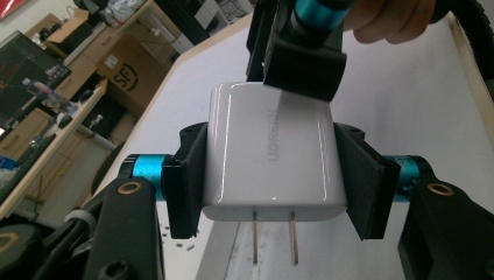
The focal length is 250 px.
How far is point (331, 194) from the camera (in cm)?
8.5
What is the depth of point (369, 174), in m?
0.07
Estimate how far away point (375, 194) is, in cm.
7.3
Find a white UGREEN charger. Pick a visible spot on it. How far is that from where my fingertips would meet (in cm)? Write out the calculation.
Where the fingertips would meet: at (268, 156), depth ≈ 11.4 cm
White UGREEN charger: at (275, 179), depth ≈ 8.8 cm
Ahead = object depth - fingertip depth = 8.8 - 11.4 = -2.6 cm
Right of the fingertips ≈ 0.0 cm
Down from the fingertips ≈ 0.6 cm
Total distance = √(ahead² + right² + down²) = √((-2.6)² + 0.0² + 0.6²) = 2.7 cm
